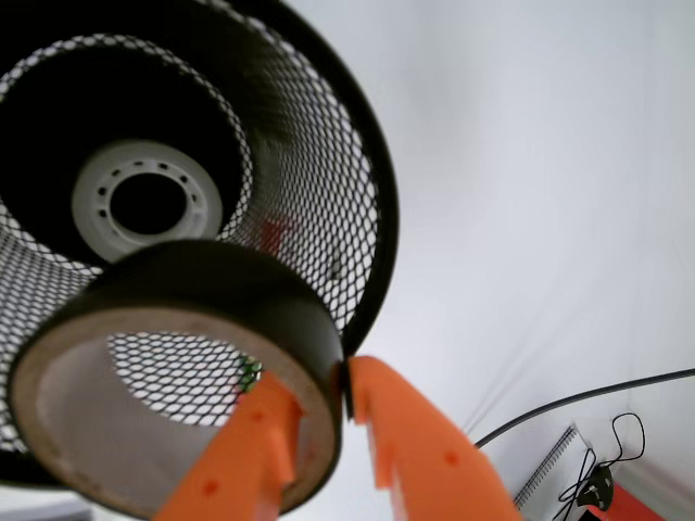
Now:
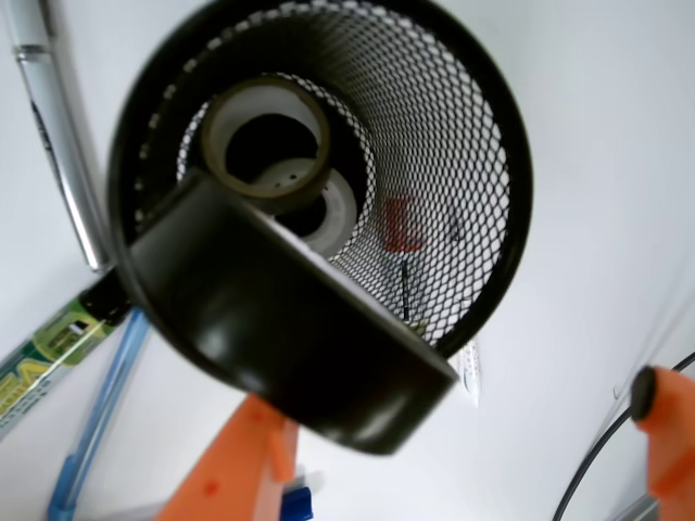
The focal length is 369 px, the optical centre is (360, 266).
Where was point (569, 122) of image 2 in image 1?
[457, 189]
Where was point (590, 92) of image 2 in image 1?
[480, 168]
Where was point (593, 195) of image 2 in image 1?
[464, 261]
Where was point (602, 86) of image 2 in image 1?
[491, 165]
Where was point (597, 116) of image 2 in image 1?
[482, 191]
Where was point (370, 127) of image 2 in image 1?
[254, 133]
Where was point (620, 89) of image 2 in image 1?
[505, 172]
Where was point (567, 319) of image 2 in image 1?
[420, 369]
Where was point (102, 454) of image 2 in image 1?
out of view
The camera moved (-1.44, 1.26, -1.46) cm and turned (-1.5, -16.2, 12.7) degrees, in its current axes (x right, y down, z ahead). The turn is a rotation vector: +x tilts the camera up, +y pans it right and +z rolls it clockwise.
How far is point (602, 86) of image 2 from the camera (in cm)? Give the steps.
Same point in image 1: (491, 165)
Lens distortion: small
Without the rotation = (491, 165) rotated by (1.5, 16.2, -12.7) degrees = (594, 95)
Parallax in y = 95 - 86 = 9 px, too small to triangulate
Depth by eye ≈ 23.1 cm
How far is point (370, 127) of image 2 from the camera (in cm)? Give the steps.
Same point in image 1: (254, 133)
Lens distortion: small
Without the rotation = (254, 133) rotated by (1.5, 16.2, -12.7) degrees = (334, 143)
Parallax in x = 334 - 370 = -36 px
Pixels from centre = 334 - 360 = -26 px
Depth = (focal length × move right - pixels from centre × move ahead) / parallax = (369 × (-1.44) - (-26) × (-1.46)) / (-36) = (-531.36 - 37.96) / (-36) = -569.32 / (-36) = 15.8 cm
